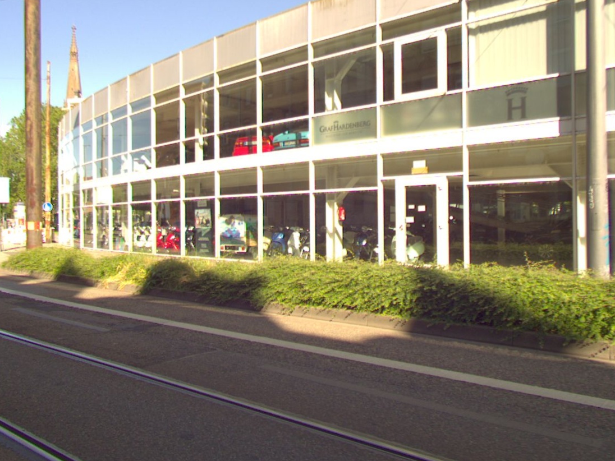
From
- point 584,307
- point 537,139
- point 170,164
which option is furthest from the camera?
point 170,164

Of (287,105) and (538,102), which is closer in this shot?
(538,102)

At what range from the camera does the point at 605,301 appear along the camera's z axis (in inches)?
250

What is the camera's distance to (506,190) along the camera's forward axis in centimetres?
2411

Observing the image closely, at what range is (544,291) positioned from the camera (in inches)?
266

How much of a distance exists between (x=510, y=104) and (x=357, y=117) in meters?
3.84

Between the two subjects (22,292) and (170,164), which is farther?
(170,164)

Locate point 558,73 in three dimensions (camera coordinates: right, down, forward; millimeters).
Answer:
(4898, -2983, 11095)

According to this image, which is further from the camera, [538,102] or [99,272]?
[99,272]

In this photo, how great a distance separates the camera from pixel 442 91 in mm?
12634

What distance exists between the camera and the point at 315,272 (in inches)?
353

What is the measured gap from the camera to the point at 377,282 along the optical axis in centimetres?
816

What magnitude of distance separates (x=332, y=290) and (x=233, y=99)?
584 inches

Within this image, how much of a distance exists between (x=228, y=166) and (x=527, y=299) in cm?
1190

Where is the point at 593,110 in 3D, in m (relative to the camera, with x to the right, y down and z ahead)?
(5.11, -2.11, 10.23)

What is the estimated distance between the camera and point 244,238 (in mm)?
18807

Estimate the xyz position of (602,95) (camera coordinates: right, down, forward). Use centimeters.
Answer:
(525, -235, 1015)

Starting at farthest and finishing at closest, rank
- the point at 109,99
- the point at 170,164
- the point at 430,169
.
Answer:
the point at 109,99 > the point at 170,164 > the point at 430,169

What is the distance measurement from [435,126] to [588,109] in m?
3.09

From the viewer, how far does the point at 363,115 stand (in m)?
14.0

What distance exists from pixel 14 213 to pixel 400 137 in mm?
70575

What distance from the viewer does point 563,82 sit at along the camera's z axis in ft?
36.1

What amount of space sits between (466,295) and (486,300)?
31cm
